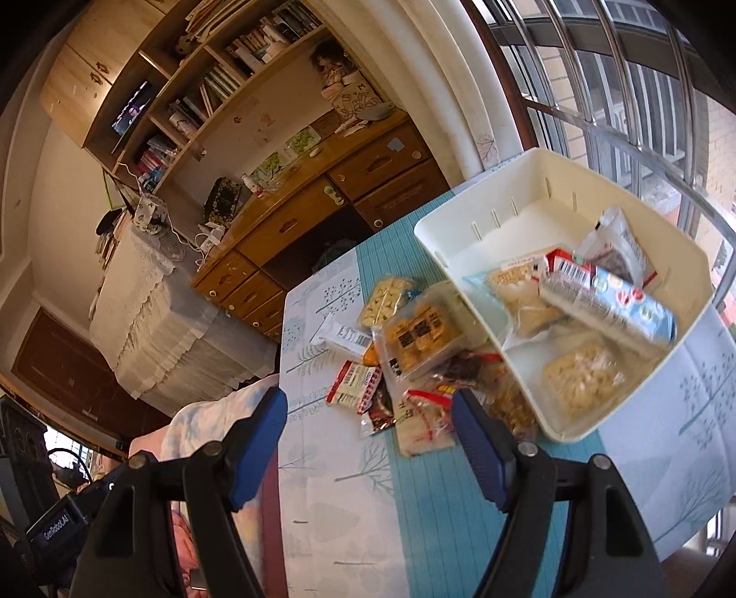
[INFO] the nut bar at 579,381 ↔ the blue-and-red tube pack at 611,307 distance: 3.0 in
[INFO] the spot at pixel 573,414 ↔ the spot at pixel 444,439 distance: 5.5 in
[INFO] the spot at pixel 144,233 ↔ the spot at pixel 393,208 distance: 49.1 in
